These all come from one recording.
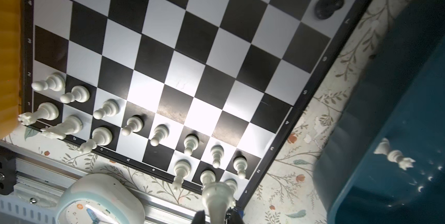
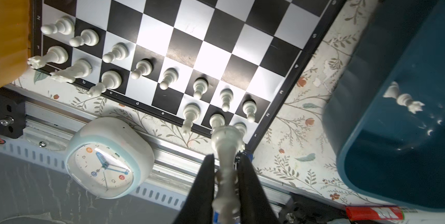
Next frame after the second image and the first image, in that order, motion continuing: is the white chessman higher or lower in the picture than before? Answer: lower
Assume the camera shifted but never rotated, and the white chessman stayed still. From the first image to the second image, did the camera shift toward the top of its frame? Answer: no
